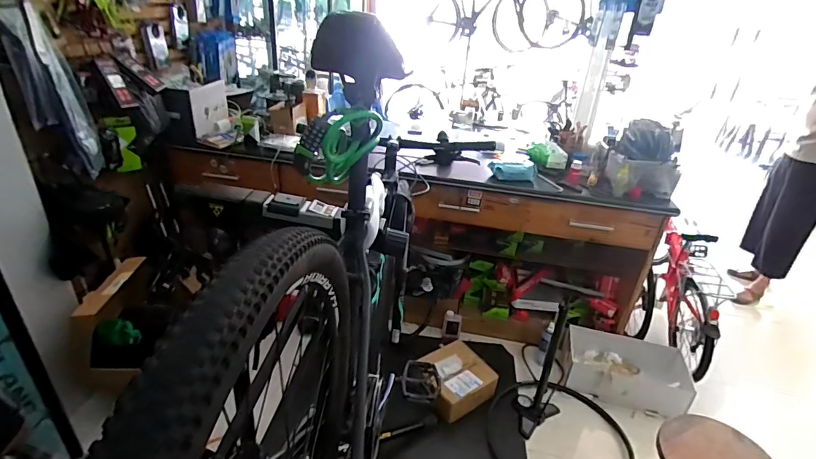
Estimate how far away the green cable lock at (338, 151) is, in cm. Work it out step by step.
Opposite edges: (296, 145), (377, 145)
Actual size ≈ 13.2 cm
Size in pixels = 377 − 296 = 81 px
Focal length ≈ 440 px
Depth = focal length × actual size / size in pixels = 440 × 13.2 / 81 = 71.7 cm
